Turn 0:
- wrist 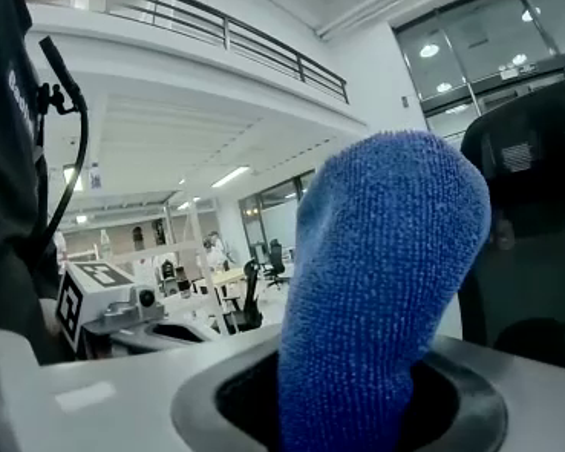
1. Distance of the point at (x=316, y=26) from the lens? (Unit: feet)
Roughly 11.2 feet.
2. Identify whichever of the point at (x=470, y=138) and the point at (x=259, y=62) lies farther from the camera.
The point at (x=259, y=62).
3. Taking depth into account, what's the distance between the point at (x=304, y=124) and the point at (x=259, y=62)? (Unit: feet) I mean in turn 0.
Roughly 3.1 feet.
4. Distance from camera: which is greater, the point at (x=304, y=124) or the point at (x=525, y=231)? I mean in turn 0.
The point at (x=304, y=124).
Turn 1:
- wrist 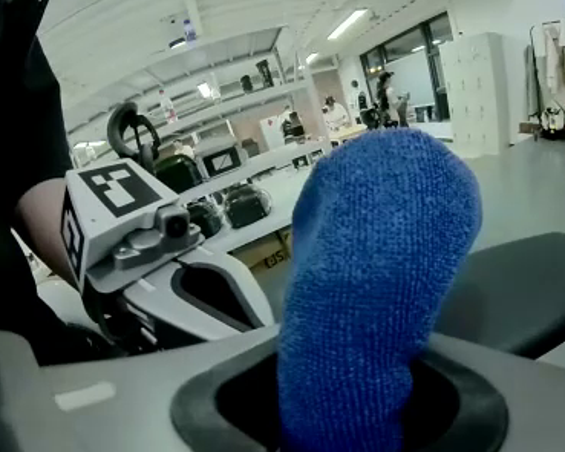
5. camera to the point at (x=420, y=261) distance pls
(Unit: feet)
Roughly 0.2 feet.
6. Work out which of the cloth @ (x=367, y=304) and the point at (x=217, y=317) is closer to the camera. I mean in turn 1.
The cloth @ (x=367, y=304).
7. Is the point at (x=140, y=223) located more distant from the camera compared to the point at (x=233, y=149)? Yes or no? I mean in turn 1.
No.
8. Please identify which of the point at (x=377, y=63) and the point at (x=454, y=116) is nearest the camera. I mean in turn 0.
The point at (x=454, y=116).
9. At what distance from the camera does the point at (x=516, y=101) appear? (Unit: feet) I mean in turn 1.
Roughly 5.9 feet.
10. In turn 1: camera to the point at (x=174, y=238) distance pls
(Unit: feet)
Roughly 0.6 feet.
